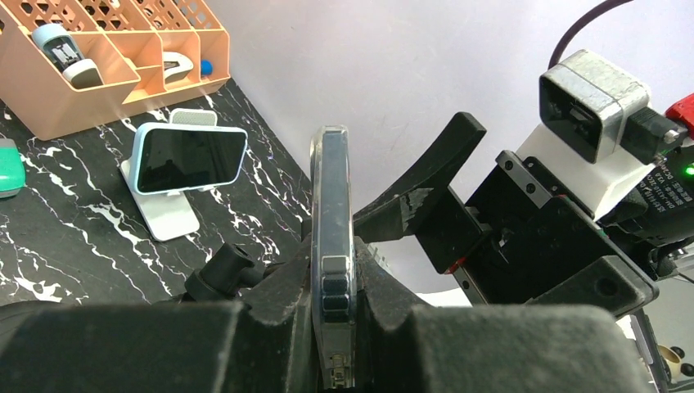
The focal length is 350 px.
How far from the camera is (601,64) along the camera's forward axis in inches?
6.36

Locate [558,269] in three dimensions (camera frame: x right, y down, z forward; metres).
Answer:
(0.114, 0.037, 0.184)

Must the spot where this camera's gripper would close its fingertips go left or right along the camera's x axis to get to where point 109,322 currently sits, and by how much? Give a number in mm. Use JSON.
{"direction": "left", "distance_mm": 19}

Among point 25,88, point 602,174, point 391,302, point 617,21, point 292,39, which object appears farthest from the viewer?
point 292,39

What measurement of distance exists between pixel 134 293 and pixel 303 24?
21.28 inches

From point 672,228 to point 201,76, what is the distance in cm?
64.4

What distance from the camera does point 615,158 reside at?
0.560 feet

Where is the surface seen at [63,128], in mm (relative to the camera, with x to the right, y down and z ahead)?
(-297, -77, 375)

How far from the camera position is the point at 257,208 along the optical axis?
586 mm

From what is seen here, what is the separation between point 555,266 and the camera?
0.186m

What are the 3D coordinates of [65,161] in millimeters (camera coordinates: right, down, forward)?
(-298, -41, 378)

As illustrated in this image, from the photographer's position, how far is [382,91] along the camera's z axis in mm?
673

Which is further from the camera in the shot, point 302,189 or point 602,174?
point 302,189

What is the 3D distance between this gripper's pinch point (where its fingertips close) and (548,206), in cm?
12.0

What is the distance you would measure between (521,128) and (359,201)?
346 millimetres

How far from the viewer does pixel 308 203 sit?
0.713m

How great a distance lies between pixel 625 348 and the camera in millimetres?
32

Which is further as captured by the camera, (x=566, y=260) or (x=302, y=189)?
(x=302, y=189)

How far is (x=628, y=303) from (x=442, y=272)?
0.116 meters

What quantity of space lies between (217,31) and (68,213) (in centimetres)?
37.0

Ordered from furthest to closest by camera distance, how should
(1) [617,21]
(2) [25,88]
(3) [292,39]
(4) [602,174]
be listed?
1. (3) [292,39]
2. (1) [617,21]
3. (2) [25,88]
4. (4) [602,174]

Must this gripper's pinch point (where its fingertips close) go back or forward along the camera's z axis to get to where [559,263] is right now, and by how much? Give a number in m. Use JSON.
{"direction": "forward", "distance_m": 0.035}

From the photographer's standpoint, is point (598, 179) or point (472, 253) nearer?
point (598, 179)

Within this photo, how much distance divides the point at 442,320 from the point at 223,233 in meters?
0.505

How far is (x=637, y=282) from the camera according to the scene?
0.486 feet

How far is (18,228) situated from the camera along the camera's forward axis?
1.044 ft

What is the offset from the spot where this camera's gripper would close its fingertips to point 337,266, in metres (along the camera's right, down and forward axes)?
(0.002, -0.002, -0.063)
